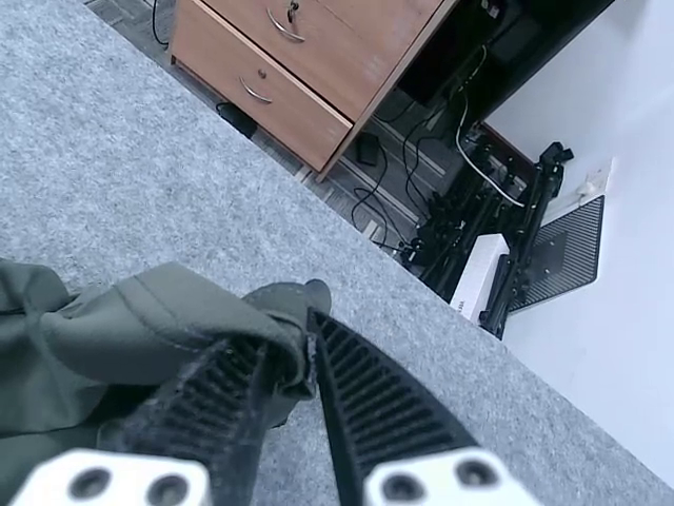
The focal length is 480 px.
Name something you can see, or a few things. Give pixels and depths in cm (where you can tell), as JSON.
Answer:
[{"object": "wooden drawer cabinet", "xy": [306, 63], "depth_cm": 99.0}, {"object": "olive shirt", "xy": [138, 328]}]

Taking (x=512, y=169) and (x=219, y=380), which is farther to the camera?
(x=512, y=169)

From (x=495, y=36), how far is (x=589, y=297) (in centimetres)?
63.9

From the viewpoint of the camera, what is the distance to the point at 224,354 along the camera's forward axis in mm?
110

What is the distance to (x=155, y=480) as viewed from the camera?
7.2 cm

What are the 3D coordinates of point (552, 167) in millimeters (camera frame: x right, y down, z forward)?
(573, -209, 1252)

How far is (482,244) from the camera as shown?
1.134 meters

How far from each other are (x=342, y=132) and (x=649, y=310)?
0.666 meters

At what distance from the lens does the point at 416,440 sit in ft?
0.288

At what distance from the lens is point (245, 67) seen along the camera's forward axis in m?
1.063

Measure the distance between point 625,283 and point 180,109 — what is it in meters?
0.765

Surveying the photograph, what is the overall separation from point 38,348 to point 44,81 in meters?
0.182

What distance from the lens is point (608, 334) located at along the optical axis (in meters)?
0.756

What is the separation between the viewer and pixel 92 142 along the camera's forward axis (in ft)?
0.983

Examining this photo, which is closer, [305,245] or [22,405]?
[22,405]

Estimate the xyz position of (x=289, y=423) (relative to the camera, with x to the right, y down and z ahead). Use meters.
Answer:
(-0.025, 0.103, 0.280)

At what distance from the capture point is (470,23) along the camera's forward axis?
3.506 ft

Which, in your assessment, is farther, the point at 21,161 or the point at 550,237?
the point at 550,237
